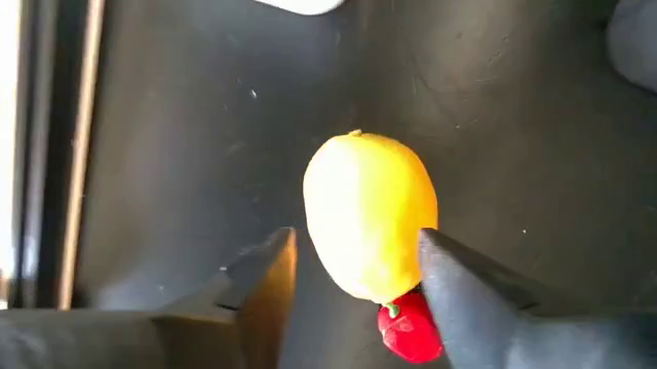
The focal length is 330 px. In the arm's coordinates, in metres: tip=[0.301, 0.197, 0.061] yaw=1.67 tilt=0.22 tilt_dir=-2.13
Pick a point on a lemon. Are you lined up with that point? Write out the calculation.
Lemon: pixel (371, 214)
Where the gripper would land: (363, 238)
Gap right in the picture ≈ 0.002 m
Gap up in the picture ≈ 0.008 m
Picture right, in the arm's axes = (cos(yaw), sin(yaw)) = (cos(1.67), sin(1.67)) = (-0.099, 0.995)
Picture up, in the arm's axes = (-sin(yaw), cos(yaw)) = (-0.995, -0.099)
Move = gap right * picture right + gap up * picture up = 0.002 * (-0.099, 0.995) + 0.008 * (-0.995, -0.099) = (-0.008, 0.001) m
Target = tip + move = (0.301, 0.197) + (-0.008, 0.001) = (0.293, 0.198) m
Distance to move = sqrt((-0.008)^2 + 0.001^2) = 0.008 m
Lined up (within 0.02 m)? 0.008 < 0.02, so yes
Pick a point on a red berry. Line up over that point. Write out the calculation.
Red berry: pixel (408, 328)
Where the gripper would land: (363, 238)
Gap right in the picture ≈ 0.019 m
Gap up in the picture ≈ -0.058 m
Picture right, in the arm's axes = (cos(yaw), sin(yaw)) = (cos(1.67), sin(1.67)) = (-0.099, 0.995)
Picture up, in the arm's axes = (-sin(yaw), cos(yaw)) = (-0.995, -0.099)
Move = gap right * picture right + gap up * picture up = 0.019 * (-0.099, 0.995) + (-0.058) * (-0.995, -0.099) = (0.056, 0.025) m
Target = tip + move = (0.301, 0.197) + (0.056, 0.025) = (0.357, 0.222) m
Distance to move = sqrt(0.056^2 + 0.025^2) = 0.061 m
Lined up already (within 0.02 m)? 0.061 >= 0.02, so no
